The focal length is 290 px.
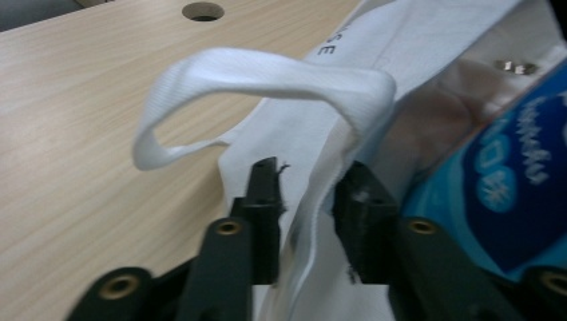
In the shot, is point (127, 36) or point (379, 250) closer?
point (379, 250)

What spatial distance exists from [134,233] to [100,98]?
13.4 cm

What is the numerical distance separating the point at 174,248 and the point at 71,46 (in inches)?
9.61

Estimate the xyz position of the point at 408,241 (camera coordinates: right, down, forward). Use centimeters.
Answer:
(2.9, 1.9, 6.7)

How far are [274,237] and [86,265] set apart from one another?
0.470 feet

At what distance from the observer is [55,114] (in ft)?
0.748

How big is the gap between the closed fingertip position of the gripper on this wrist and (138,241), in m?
0.122

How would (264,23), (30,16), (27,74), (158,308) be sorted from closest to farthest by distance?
(158,308) < (27,74) < (264,23) < (30,16)

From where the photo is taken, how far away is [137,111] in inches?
9.40

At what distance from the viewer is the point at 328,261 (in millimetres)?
174

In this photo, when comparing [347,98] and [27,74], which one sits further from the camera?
[27,74]

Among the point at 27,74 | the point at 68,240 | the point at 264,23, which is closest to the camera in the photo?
the point at 68,240

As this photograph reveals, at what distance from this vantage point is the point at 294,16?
0.375 meters

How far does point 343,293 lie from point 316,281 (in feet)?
0.054

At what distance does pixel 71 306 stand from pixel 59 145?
0.391 ft

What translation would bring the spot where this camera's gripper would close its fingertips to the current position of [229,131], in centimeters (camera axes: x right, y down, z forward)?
(-5.3, -3.1, 12.0)

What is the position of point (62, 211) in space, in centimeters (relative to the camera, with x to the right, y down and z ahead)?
(-13.9, 3.2, 18.0)

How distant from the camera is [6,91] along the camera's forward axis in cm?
23.7

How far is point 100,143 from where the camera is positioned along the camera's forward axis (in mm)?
215

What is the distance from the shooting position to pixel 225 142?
22.6cm

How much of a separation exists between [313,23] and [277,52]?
0.088m

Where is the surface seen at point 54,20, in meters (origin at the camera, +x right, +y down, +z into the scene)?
(-0.243, -0.149, 0.306)

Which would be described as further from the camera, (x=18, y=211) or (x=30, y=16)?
(x=30, y=16)

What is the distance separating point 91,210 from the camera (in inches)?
7.20

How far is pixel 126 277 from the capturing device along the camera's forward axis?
6.1 cm

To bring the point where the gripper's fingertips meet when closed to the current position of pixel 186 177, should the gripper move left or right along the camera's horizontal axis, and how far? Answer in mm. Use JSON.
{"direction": "left", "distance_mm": 78}

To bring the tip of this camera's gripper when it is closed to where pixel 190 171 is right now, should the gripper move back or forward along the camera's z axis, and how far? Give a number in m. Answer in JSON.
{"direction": "forward", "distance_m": 0.096}
